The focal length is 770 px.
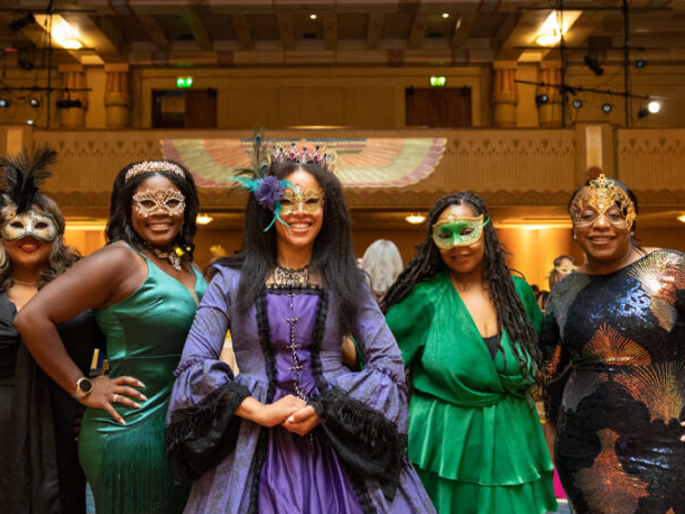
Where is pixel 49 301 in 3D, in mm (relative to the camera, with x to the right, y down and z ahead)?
(-778, 118, 1987)

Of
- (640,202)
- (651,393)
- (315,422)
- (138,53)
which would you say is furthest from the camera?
(138,53)

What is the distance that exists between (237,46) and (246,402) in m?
15.5

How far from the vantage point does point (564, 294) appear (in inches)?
98.2

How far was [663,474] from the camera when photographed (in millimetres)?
2256

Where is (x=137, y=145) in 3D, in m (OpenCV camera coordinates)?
(-3.62, -1.97, 13.30)

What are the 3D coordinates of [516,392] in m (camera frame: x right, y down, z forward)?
(0.52, 0.41, 2.40)

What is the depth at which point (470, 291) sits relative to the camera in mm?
2516

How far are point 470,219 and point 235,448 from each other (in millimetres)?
1031

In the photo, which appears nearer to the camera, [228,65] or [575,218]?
[575,218]

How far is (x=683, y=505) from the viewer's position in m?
2.26

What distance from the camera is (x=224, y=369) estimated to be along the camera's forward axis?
1902 millimetres

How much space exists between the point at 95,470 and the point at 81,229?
14110mm

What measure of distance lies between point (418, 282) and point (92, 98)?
49.8 ft

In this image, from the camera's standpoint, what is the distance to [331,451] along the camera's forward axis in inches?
77.5

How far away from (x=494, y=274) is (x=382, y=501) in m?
0.89

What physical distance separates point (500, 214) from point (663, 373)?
12576mm

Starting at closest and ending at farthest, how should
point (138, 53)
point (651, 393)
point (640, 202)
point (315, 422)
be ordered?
1. point (315, 422)
2. point (651, 393)
3. point (640, 202)
4. point (138, 53)

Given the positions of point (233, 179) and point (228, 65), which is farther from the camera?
point (228, 65)

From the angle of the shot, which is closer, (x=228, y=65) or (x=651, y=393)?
(x=651, y=393)

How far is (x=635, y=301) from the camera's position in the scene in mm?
2312

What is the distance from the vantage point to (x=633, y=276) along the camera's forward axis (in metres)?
2.35

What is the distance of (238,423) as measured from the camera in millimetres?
1911
